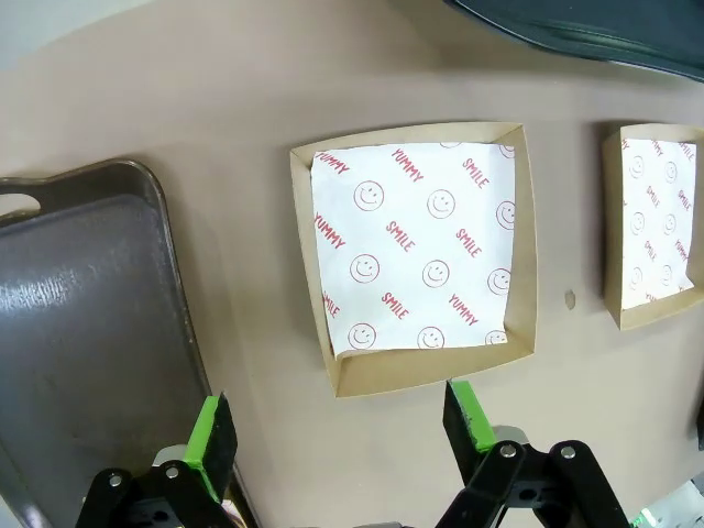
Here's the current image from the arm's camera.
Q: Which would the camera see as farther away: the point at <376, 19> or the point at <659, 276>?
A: The point at <659, 276> is more distant.
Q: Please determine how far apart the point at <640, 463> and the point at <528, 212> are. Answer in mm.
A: It comes to 364 mm.
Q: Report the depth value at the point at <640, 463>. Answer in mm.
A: 330 mm.
